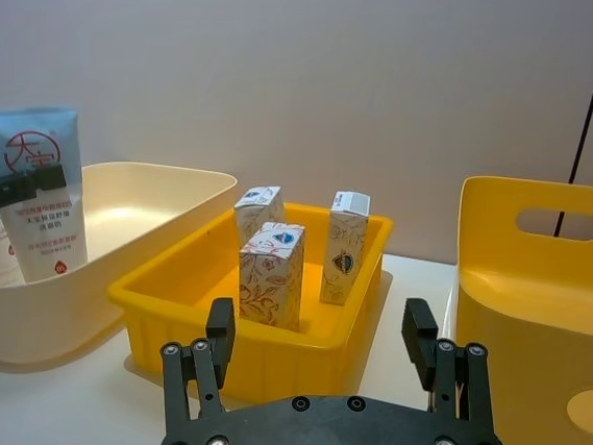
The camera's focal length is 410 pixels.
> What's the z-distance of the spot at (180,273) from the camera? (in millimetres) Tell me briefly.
The spot at (180,273) appears at a camera distance of 372 mm.
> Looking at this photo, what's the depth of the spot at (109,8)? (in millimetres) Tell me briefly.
The range from the camera to the spot at (109,8) is 556 mm.
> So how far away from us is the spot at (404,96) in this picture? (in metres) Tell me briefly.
Looking through the camera, the spot at (404,96) is about 0.464 m away.
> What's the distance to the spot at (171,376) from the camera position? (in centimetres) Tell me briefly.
The camera sees the spot at (171,376) at a depth of 13.7 cm.
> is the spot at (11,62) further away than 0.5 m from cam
Yep
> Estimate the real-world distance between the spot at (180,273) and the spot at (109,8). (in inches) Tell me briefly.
distance from the spot at (180,273) to the spot at (109,8) is roughly 16.2 in
